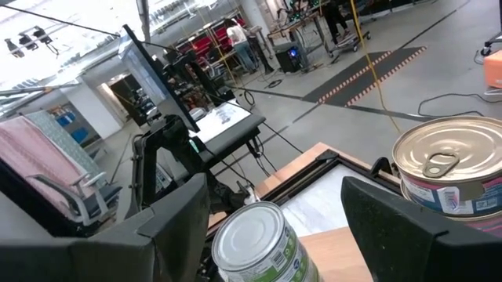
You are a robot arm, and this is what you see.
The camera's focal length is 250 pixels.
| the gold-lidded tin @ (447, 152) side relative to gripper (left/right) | right |
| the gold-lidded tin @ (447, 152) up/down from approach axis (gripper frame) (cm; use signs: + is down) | 2.4 |
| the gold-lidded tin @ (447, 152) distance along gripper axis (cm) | 9.3 |
